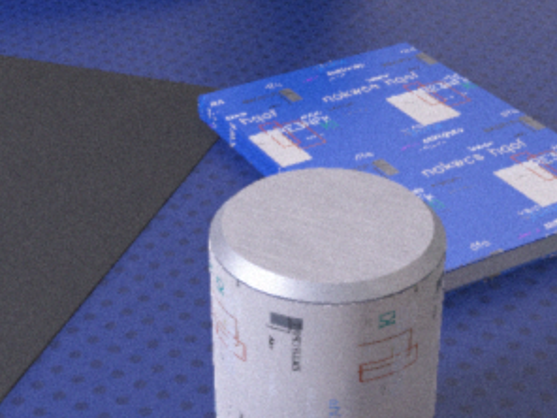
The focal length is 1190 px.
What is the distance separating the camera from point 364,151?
60.5 centimetres

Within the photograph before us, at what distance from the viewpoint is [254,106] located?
0.648m

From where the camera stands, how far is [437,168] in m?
0.591

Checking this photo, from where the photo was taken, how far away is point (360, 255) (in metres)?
0.360

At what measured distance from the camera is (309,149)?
607 millimetres

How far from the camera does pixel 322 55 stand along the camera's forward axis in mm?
738

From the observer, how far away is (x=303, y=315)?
350 mm

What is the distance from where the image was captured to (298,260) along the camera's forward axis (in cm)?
35.7
